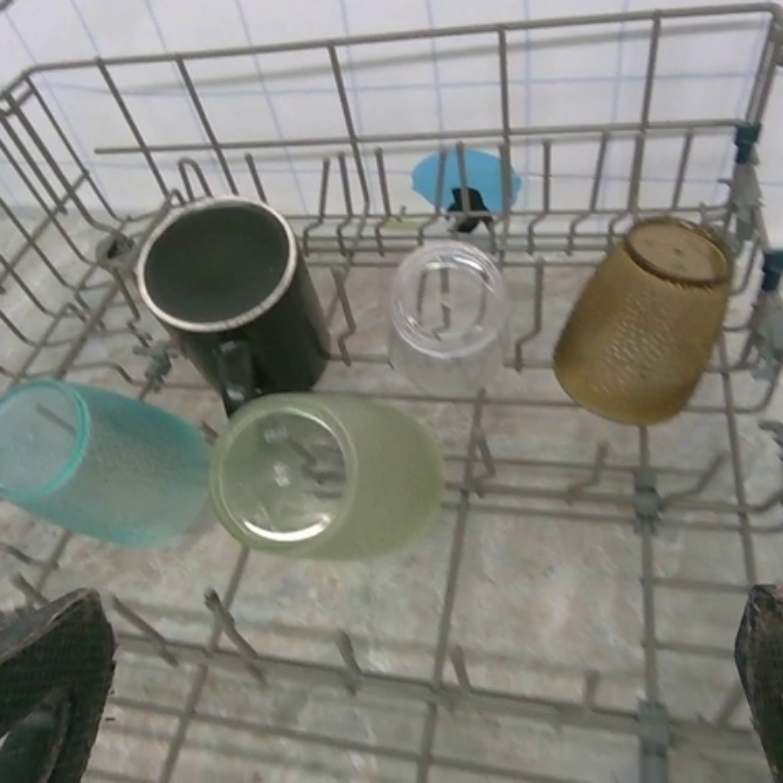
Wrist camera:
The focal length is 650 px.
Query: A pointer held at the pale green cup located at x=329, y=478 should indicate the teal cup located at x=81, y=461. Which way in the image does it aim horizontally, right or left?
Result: Left
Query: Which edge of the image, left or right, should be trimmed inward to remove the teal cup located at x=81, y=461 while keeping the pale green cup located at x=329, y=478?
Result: Left
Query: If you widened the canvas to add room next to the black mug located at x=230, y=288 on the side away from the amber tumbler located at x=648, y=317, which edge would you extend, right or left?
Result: Left
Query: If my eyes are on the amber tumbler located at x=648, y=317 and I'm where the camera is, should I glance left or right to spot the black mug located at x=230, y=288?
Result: Left
